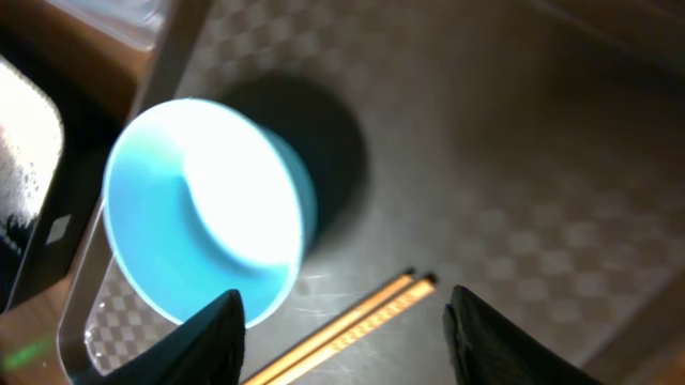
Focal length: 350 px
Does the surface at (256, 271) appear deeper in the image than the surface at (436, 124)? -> Yep.
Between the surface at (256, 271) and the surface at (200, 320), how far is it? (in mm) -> 147 millimetres.
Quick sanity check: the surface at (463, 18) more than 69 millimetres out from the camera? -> Yep.
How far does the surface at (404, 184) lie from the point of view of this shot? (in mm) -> 186 millimetres.
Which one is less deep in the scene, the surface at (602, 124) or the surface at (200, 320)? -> The surface at (200, 320).
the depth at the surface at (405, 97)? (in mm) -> 179 millimetres.
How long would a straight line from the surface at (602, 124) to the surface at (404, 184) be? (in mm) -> 93 millimetres.
